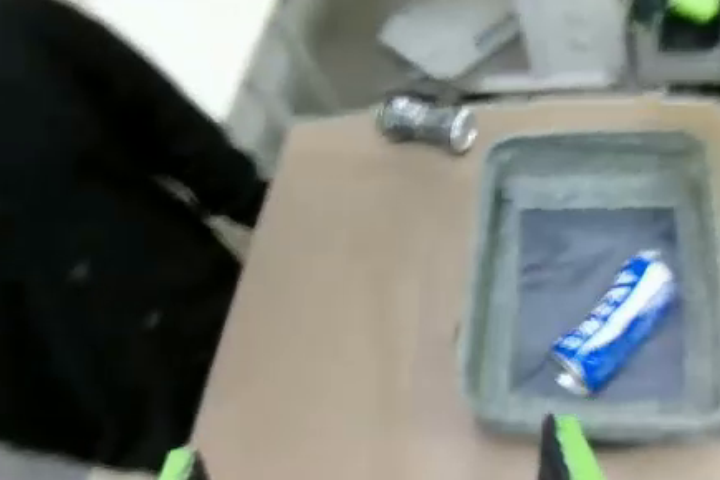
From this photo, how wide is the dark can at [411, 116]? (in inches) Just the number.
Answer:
2.0
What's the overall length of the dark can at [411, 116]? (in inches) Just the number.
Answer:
4.6
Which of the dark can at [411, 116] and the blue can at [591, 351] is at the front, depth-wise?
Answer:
blue can
